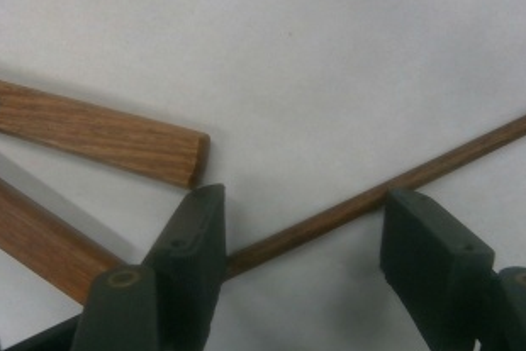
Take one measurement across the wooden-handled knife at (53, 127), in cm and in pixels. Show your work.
Real span ≈ 1.4 cm
Opposite edges: (48, 145), (62, 97)
Span in pixels = sqrt((62 - 48)^2 + (145 - 97)^2) = 50 px
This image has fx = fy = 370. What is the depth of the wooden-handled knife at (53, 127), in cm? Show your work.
Depth = focal length * real span / span in pixels = 370 * 1.4 / 50 = 10.4 cm
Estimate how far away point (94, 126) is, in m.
0.10
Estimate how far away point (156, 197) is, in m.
0.11
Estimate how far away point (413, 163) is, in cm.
10.8
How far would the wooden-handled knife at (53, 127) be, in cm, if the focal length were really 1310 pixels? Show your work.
Depth = focal length * real span / span in pixels = 1310 * 1.4 / 50 = 36.7 cm
